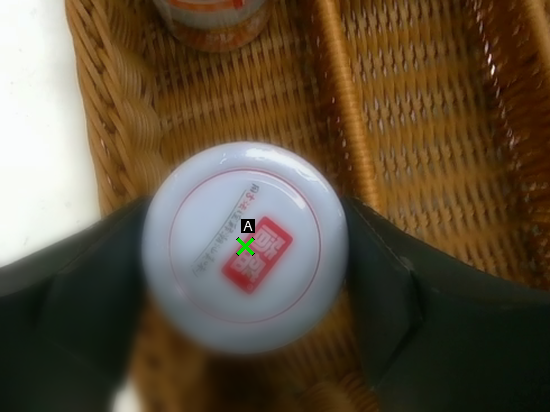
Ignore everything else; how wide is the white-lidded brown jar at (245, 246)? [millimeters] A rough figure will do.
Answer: About 58 millimetres, judging by the image.
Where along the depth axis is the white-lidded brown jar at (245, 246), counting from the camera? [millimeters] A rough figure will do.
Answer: The camera is 122 millimetres from the white-lidded brown jar at (245, 246).
